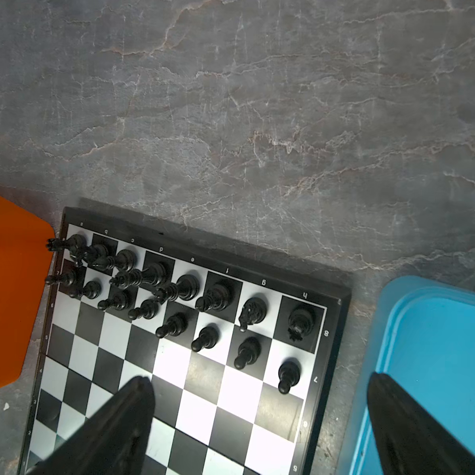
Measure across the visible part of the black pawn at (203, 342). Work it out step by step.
True span ≈ 2.3 cm
Edge pixels: (197, 352), (215, 327)
Span in the image = √((215 - 197)² + (352 - 327)²) = 31 px
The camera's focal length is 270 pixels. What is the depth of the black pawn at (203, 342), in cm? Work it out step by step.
Distance from the camera = focal length · true span / span in the image = 270 · 2.3 / 31 = 20.0 cm
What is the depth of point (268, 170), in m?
0.22
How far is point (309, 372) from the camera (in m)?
0.19
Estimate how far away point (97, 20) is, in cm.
27.7
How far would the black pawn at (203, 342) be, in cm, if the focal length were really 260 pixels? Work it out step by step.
Distance from the camera = focal length · true span / span in the image = 260 · 2.3 / 31 = 19.3 cm
